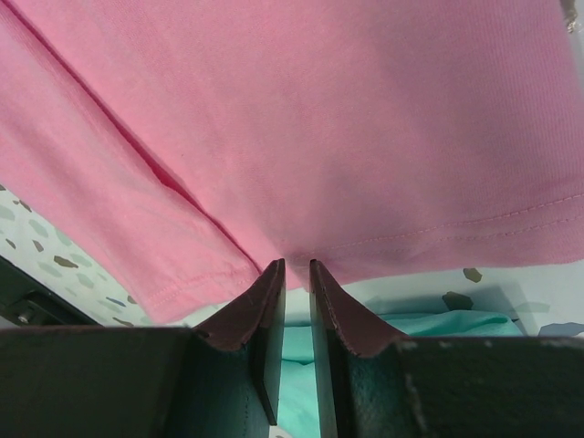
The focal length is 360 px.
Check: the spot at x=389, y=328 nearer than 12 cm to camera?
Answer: Yes.
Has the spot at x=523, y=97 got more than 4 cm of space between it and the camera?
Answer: Yes.
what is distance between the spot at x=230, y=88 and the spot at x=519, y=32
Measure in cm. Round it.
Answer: ~8 cm
